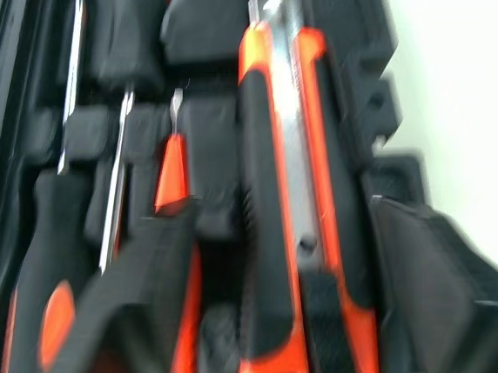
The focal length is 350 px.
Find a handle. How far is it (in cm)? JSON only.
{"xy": [56, 270], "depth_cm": 10.6}
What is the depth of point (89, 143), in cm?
11.8
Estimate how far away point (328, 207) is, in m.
0.105
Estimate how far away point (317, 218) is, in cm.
10.8
